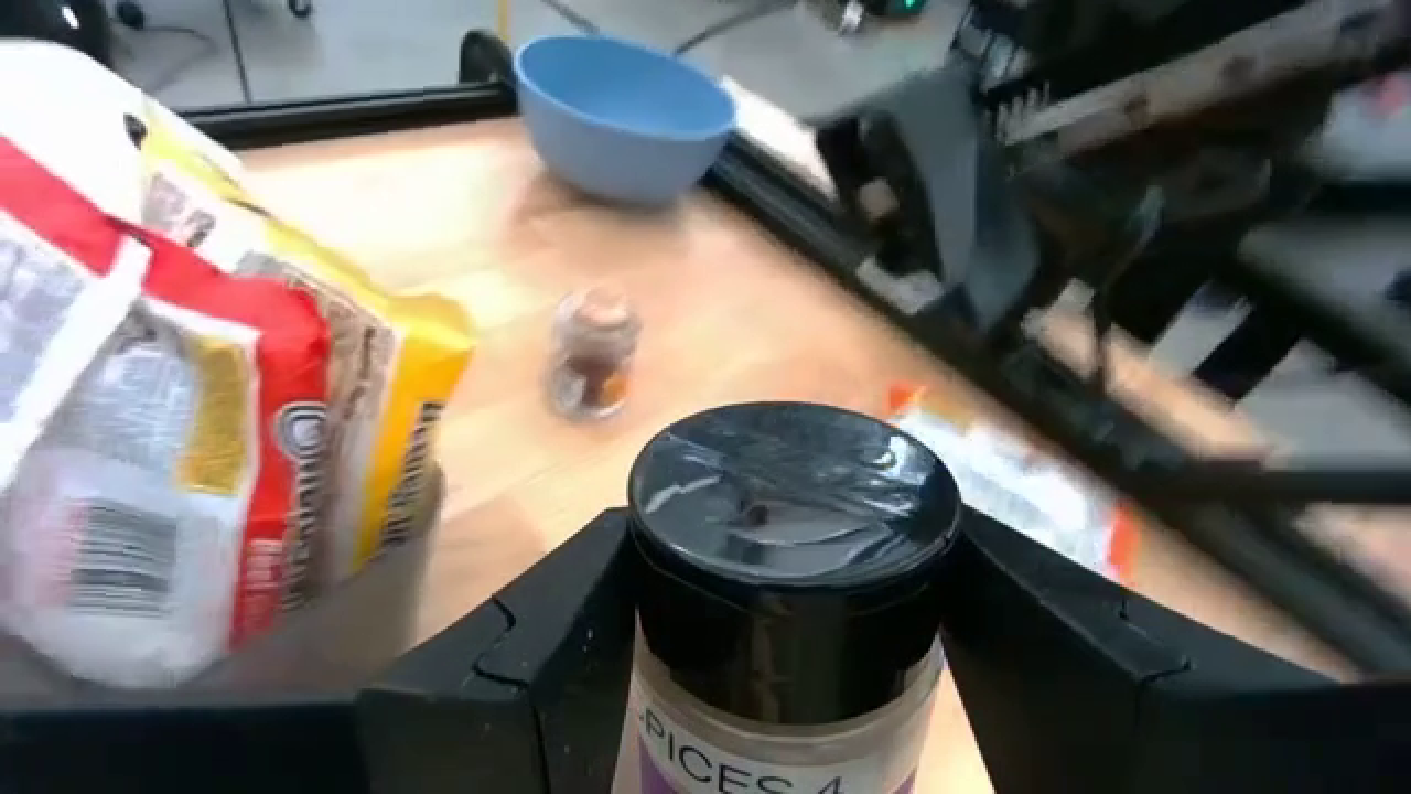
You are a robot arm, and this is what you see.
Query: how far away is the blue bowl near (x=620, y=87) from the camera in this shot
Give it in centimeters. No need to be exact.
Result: It's 53 centimeters away.
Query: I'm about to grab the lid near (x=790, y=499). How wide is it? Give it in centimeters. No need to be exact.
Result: Looks like 4 centimeters.
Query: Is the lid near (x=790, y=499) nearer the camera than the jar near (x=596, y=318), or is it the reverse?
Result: The lid is nearer.
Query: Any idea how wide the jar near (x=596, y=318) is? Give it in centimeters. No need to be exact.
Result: About 4 centimeters, judging by the image.
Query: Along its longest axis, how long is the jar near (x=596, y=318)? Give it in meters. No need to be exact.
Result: Around 0.06 meters, longest side.
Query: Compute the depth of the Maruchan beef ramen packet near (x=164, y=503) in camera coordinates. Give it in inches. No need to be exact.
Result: I'd say 7 inches.
